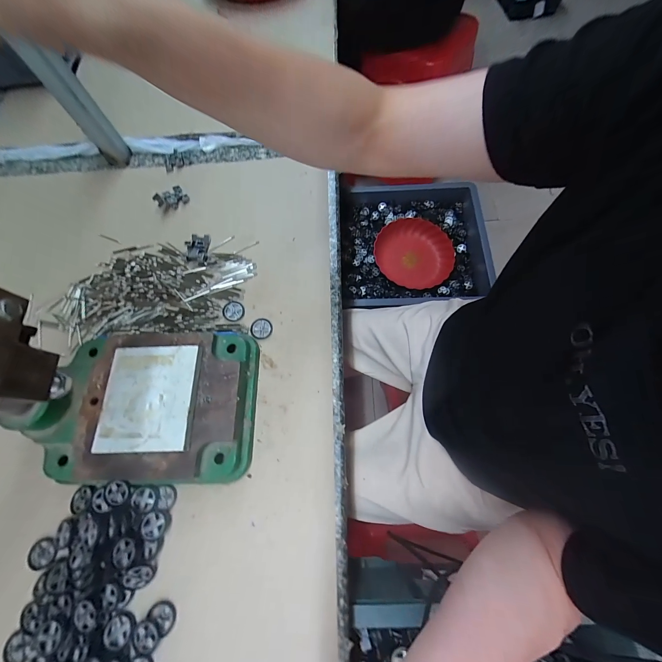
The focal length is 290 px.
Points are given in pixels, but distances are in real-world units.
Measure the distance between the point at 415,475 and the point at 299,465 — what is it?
0.193 metres

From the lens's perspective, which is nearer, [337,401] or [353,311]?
[337,401]

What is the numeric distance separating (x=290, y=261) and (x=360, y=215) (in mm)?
604

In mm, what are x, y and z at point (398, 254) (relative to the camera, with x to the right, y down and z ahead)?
(209, -240, 890)

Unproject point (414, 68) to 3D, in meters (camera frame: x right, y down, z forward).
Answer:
(0.244, -0.770, 0.837)

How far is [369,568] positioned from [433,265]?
77.6 centimetres

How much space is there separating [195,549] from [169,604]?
0.158ft

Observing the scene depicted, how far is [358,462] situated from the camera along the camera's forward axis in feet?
1.426

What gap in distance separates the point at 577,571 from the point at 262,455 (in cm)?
29.4

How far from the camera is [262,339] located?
365 mm

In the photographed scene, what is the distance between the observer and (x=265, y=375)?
13.75 inches

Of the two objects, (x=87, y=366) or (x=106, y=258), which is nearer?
(x=87, y=366)

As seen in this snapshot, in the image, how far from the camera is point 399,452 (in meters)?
0.440

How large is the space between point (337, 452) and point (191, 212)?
0.400 meters

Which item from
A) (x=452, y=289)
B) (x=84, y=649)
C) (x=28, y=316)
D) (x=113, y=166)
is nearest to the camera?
(x=84, y=649)

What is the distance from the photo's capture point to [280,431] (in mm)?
327

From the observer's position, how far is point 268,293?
39.1 centimetres

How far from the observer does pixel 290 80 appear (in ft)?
0.721

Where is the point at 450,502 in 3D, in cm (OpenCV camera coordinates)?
(16.5, 23.8, 39.6)

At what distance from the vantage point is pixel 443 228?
90.6cm

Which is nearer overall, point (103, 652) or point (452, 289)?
point (103, 652)

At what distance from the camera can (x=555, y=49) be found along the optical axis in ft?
0.626

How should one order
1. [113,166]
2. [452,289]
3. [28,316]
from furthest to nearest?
[452,289], [113,166], [28,316]
